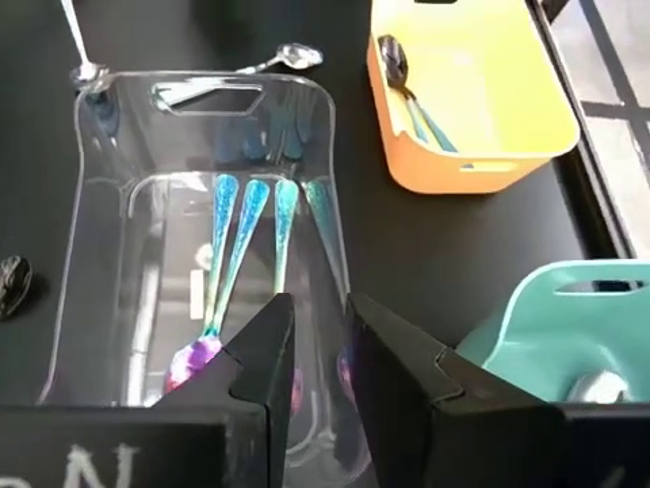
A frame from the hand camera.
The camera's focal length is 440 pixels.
### Quick check: how far is point [188, 124] from point [237, 312]? In centimetres, please.
14.8 centimeters

### How far into the scene is point [237, 312], counting from the camera? In centimetres, please.
33.3 centimeters

### At what distance from the camera does point [532, 45] appear? In centimetres, please.
40.4 centimeters

### I want the one farther from the camera, point [4, 395] or point [416, 407].
point [4, 395]

### Work out how far point [138, 168] is from the camera's viewpoint. In centimetres, please.
35.1 centimeters

### Which is nearest the camera out of point [188, 124] and point [345, 21]?
point [188, 124]

